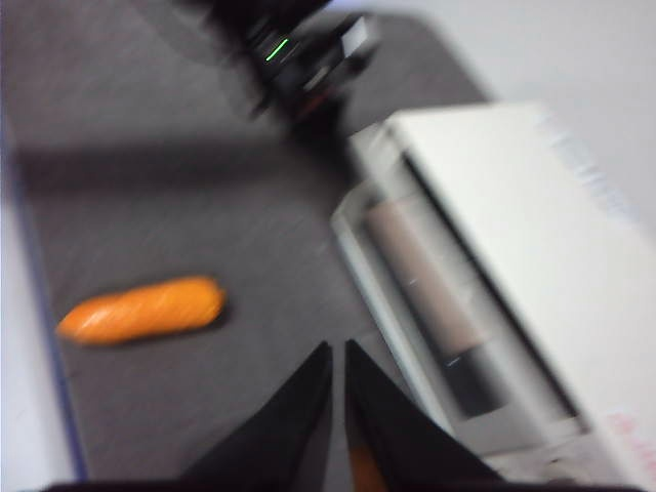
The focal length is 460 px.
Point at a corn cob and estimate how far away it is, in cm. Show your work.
Pixel: (144, 309)
Edges: (136, 288), (146, 337)
Size in pixels = √((146 - 136)² + (337 - 288)²) = 50 px
True size ≈ 4.6 cm
Depth = focal length · true size / size in pixels = 460 · 4.6 / 50 = 42.3 cm
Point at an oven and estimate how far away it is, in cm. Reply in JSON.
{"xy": [513, 237], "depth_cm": 38.3}
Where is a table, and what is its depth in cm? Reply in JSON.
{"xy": [185, 205], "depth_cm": 53.1}
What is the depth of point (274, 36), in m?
0.397
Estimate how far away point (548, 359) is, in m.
0.330
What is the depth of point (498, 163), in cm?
43.0
